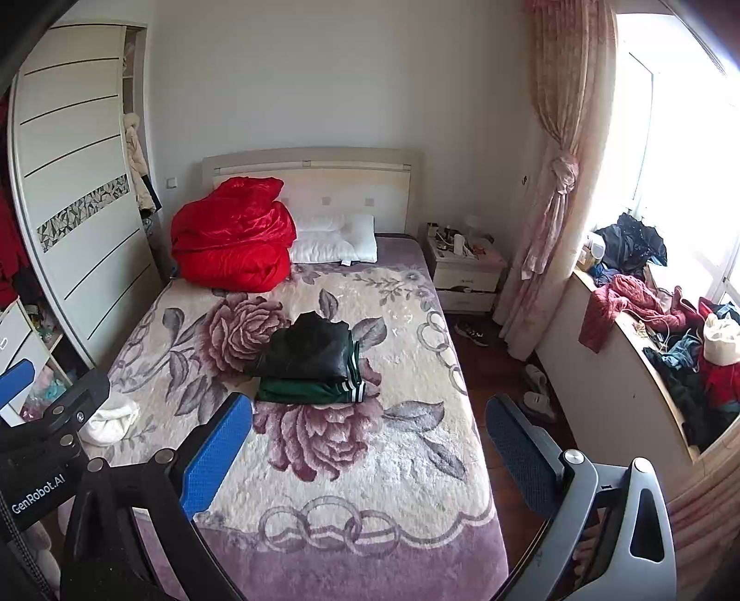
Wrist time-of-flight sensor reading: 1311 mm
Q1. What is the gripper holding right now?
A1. Nothing, it is empty

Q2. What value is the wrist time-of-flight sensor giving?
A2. 1311 mm

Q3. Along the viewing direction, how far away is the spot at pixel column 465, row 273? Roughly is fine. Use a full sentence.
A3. The camera sees the spot at pixel column 465, row 273 at a depth of 6 feet.

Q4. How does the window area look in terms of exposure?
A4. The window is overexposed and looks almost pure white.

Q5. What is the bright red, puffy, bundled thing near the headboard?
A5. A bundled-up quilt

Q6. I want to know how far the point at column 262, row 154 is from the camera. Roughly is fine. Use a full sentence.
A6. The camera is separated from the point at column 262, row 154 by 5 feet.

